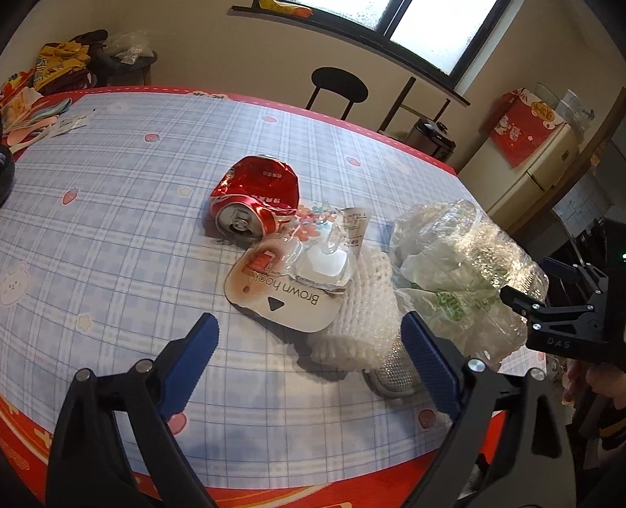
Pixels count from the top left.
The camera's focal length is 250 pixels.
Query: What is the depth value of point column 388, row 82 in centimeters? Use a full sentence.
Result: The depth of point column 388, row 82 is 111.3 cm.
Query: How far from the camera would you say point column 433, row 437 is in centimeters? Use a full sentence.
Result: Point column 433, row 437 is at a depth of 19.6 cm.
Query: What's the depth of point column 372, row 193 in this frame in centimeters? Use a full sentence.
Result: The distance between the lens and point column 372, row 193 is 39.0 cm.
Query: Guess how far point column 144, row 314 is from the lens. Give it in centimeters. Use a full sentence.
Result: In this image, the depth of point column 144, row 314 is roughly 17.7 cm.
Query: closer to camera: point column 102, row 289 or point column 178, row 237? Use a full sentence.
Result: Of point column 178, row 237 and point column 102, row 289, the one nearer the lens is point column 102, row 289.
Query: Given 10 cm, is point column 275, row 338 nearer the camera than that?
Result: no
